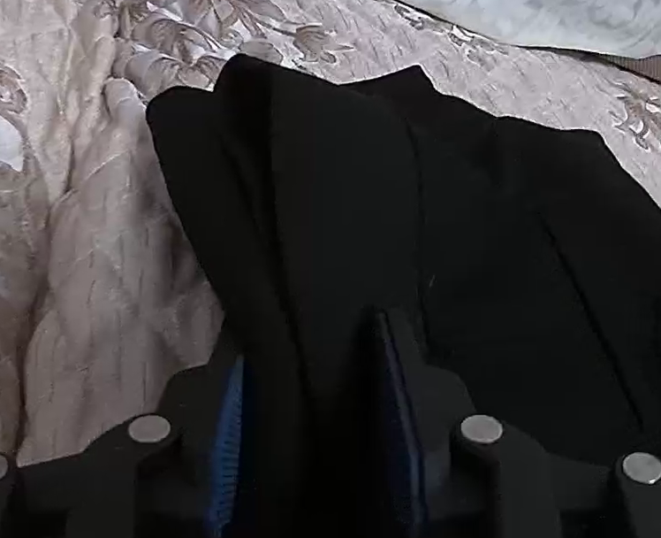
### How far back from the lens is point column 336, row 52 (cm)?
Point column 336, row 52 sits about 26.1 centimeters away.

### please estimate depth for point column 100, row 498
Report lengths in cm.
It's about 6.8 centimeters away.

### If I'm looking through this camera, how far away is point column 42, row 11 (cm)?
Its depth is about 22.2 centimeters.

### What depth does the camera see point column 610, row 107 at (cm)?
32.9 centimeters from the camera.

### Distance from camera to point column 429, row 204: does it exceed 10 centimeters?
Yes

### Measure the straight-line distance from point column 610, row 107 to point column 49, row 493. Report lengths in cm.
approx 37.8 centimeters

